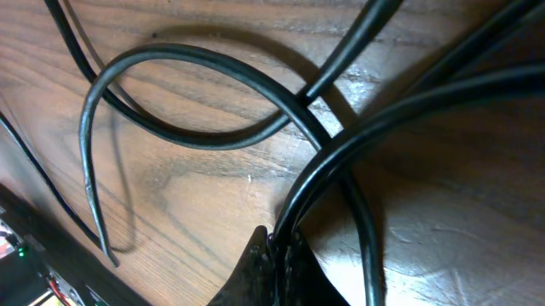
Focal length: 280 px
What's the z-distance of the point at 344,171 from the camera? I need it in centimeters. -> 7.0
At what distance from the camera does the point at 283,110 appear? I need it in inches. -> 2.8
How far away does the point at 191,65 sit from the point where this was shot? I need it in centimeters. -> 8.7
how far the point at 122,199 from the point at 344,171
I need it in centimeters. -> 15.2
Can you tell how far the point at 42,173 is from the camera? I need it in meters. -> 0.245
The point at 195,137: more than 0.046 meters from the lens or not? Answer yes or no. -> Yes.
